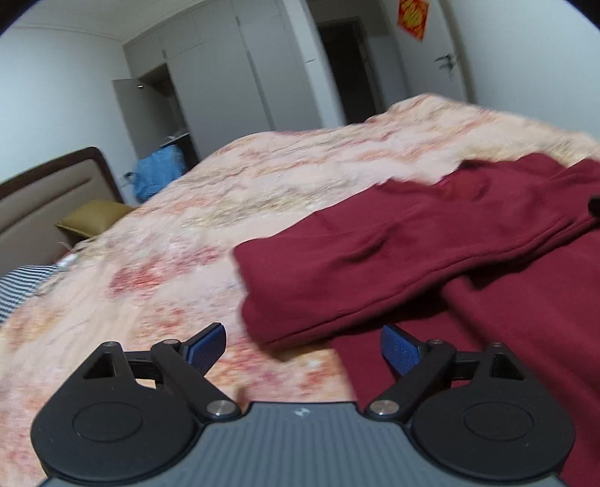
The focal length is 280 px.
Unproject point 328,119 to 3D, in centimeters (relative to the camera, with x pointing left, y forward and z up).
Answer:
(-22.7, 243.5, 135.1)

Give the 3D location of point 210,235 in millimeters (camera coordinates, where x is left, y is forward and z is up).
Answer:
(141, 403, 37)

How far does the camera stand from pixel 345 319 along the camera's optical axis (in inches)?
6.77

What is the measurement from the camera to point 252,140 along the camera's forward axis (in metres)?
1.363

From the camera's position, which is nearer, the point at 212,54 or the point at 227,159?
the point at 227,159

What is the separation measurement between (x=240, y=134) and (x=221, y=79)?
0.608 meters

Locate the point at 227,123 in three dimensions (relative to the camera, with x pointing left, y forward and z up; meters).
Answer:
(0.745, 2.404, 1.324)

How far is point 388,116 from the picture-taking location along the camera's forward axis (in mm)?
1245

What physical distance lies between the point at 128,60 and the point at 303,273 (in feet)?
11.151

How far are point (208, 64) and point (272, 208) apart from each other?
103.22 inches

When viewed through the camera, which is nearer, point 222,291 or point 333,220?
point 222,291

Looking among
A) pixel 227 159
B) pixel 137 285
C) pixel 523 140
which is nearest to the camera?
pixel 137 285

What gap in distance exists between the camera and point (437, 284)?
17.1 cm

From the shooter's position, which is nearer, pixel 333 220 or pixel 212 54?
pixel 333 220

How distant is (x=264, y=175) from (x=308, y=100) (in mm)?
2066

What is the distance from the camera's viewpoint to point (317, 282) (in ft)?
0.665

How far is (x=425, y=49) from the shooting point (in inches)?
66.65

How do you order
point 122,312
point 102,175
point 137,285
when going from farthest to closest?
point 102,175 → point 137,285 → point 122,312

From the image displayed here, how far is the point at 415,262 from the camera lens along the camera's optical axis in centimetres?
19.7

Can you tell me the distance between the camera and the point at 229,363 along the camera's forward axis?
182 millimetres

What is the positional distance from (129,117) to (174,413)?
9.822 feet

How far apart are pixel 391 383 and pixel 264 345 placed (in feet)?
0.300

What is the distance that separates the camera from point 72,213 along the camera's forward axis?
113.0cm
